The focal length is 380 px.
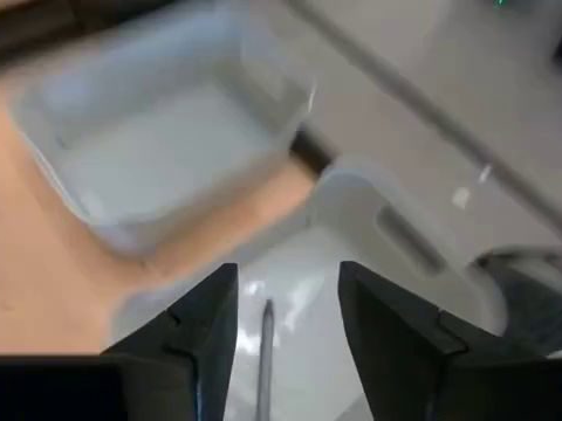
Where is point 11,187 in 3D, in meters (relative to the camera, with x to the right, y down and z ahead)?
(-0.226, -0.019, 0.298)

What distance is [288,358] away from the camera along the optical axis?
0.897 ft

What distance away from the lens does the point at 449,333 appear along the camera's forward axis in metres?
0.07

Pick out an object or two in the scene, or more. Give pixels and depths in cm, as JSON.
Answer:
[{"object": "pencil", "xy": [266, 340], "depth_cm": 27.6}]

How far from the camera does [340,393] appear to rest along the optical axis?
0.27 m

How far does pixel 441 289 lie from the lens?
10.52 inches

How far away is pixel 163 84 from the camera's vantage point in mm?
342

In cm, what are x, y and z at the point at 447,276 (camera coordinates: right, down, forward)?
(11.3, 4.5, 26.8)

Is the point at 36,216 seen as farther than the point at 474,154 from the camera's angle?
No

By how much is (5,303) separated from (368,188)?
0.28 m

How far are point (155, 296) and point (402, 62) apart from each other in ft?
5.95

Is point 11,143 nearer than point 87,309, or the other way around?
point 87,309

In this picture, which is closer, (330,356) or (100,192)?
(330,356)

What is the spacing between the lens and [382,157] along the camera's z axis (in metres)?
1.47

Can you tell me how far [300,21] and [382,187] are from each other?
5.667 feet

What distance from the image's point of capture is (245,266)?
0.30m

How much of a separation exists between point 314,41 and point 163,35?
1.57m

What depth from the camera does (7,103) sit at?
1.101 ft
